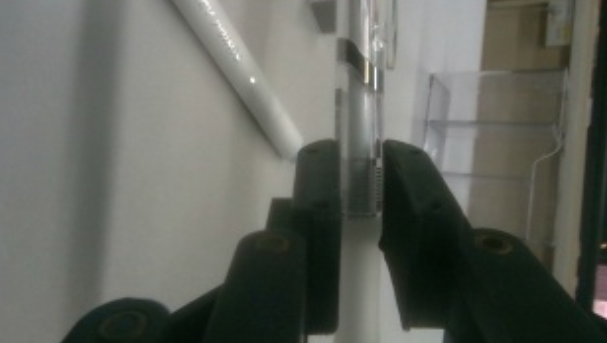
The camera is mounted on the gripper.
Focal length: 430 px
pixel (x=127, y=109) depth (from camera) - 13.4 centimetres
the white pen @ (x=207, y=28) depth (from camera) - 14.4 centimetres
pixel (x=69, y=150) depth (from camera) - 12.1 centimetres
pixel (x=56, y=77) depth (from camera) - 11.6 centimetres
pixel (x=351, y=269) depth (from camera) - 9.2 centimetres
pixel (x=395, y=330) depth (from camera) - 33.8 centimetres
